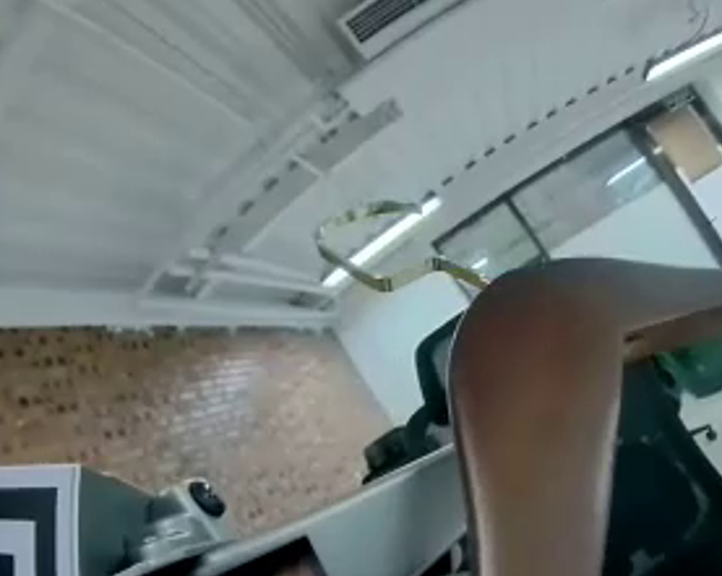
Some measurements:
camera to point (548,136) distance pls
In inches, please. 176.6
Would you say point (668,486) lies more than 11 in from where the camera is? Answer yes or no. yes
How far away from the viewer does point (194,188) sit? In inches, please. 116.4
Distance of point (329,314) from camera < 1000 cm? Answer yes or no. yes
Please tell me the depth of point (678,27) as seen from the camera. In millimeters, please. 3279
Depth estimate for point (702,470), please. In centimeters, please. 55.6
